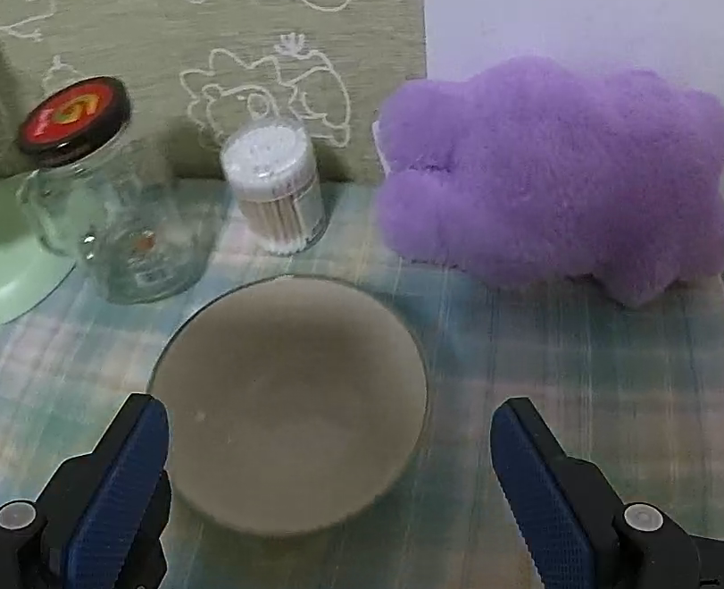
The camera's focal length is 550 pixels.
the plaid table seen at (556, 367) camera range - 12 inches.
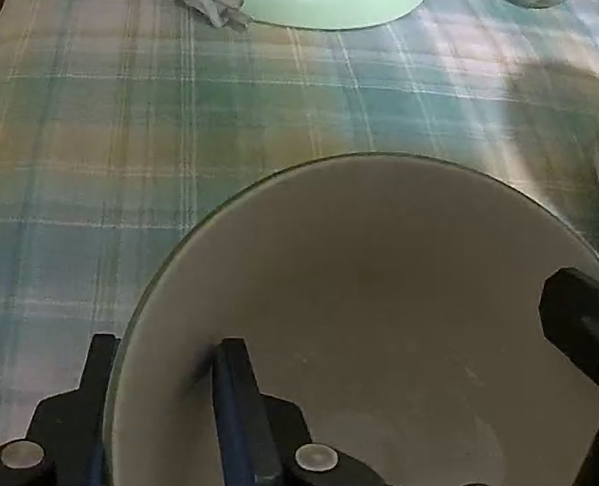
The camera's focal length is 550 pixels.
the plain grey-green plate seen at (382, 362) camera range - 6 inches.
